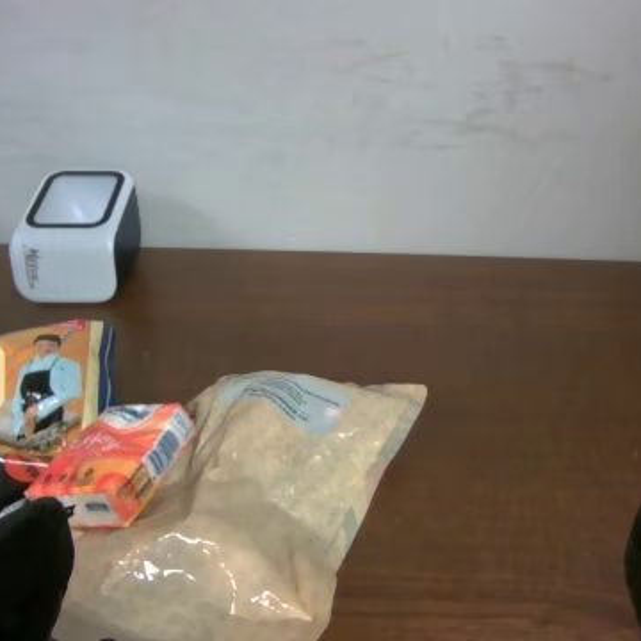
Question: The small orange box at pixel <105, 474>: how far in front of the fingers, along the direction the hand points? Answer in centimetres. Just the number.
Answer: 14.6

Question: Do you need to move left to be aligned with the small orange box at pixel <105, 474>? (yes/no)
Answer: Yes

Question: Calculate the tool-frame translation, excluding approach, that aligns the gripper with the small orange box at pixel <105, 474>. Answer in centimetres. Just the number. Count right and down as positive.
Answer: -11.6, 11.0

